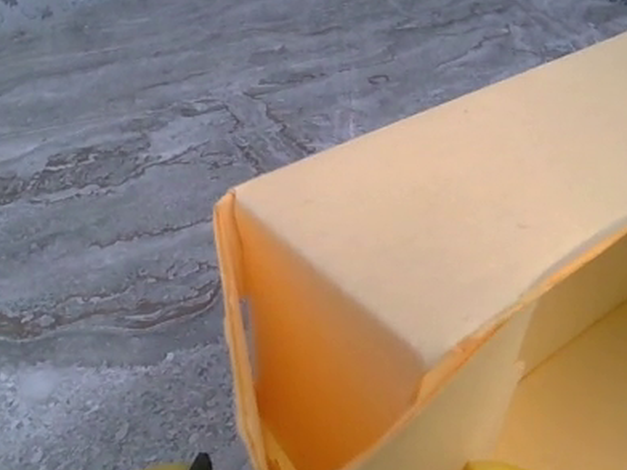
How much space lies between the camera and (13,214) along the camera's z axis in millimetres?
265

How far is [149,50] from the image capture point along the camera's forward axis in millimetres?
420

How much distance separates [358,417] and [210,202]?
0.203 metres

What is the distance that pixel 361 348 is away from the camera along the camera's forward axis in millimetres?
68

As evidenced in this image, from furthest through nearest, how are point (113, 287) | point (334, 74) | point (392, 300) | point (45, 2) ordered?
1. point (45, 2)
2. point (334, 74)
3. point (113, 287)
4. point (392, 300)

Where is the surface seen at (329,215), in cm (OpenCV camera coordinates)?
(0.2, -0.2, 7.6)

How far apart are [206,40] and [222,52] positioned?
2.6cm

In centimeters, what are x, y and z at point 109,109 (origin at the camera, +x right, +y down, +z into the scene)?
(-11.1, -6.8, 34.7)

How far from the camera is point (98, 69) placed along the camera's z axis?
396 mm

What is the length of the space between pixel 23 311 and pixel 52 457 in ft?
0.214

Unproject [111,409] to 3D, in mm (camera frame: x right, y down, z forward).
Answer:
(-59, 51, 181)

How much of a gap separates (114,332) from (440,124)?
0.150 meters

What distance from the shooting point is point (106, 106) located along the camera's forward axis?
1.152ft

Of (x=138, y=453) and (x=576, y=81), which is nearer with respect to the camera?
(x=576, y=81)

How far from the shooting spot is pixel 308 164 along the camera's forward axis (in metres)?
0.084

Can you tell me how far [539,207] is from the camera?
0.256ft

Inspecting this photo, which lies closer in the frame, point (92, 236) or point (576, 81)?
point (576, 81)

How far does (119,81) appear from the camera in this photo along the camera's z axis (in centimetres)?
37.8

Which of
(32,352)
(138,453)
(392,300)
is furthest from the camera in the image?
(32,352)

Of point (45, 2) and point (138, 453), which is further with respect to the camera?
point (45, 2)

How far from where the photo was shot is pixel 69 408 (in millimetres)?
182

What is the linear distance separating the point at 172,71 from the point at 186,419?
26.4cm

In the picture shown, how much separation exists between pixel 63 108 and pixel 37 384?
0.670 ft
